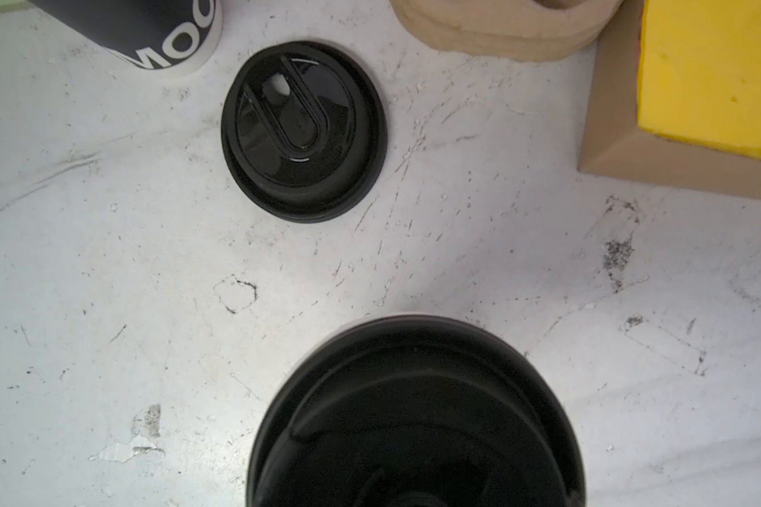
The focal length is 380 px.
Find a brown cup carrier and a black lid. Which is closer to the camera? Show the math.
Brown cup carrier: pixel (528, 18), depth ≈ 14.8 cm
Black lid: pixel (302, 117), depth ≈ 19.5 cm
Compare the depths: 14.8 < 19.5
Closer: brown cup carrier
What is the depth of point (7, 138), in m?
0.216
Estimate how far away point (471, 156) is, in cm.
21.2
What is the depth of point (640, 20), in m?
0.159
